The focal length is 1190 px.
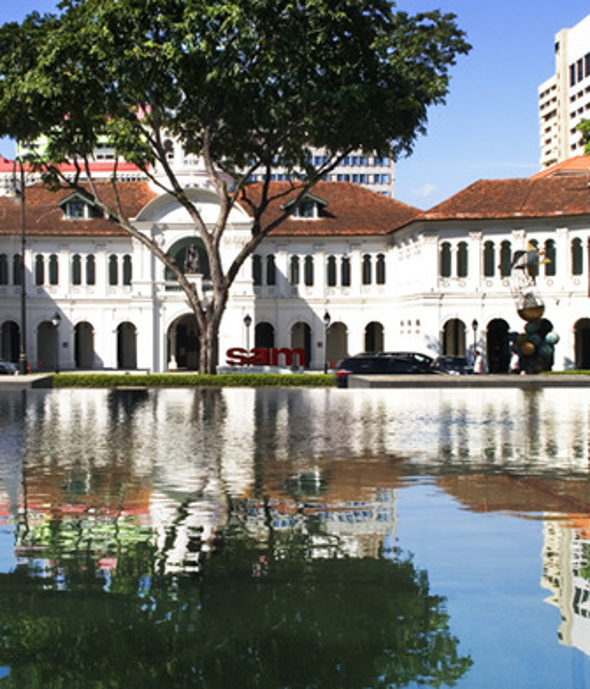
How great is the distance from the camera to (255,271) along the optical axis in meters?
65.4

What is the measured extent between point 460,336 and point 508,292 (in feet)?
12.1

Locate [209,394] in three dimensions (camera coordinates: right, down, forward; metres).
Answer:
(-2.35, 1.37, 32.83)

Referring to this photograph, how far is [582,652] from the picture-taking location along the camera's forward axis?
5724 mm

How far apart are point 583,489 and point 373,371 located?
108ft

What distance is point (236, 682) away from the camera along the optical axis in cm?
517

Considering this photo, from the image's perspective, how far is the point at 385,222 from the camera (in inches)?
2633

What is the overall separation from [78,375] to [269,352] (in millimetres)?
22467

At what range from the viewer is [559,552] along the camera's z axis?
27.0 ft

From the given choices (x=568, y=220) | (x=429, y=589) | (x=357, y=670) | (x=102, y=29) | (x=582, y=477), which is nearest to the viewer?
(x=357, y=670)

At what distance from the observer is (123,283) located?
65549 mm

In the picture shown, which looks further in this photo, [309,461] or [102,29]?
[102,29]

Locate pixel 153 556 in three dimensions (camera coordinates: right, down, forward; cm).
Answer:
(-94, 140, 798)

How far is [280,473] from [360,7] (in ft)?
79.3

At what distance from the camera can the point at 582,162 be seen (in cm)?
6961

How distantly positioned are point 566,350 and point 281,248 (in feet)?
53.2

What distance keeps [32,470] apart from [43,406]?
531 inches

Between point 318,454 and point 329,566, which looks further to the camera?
point 318,454

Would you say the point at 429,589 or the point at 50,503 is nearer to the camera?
the point at 429,589

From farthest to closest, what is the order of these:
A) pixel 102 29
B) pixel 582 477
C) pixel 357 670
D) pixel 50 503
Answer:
pixel 102 29 → pixel 582 477 → pixel 50 503 → pixel 357 670

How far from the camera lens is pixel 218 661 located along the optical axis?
216 inches

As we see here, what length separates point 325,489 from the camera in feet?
37.6

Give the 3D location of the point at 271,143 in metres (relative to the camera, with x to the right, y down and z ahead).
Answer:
(-0.74, -6.31, 36.93)
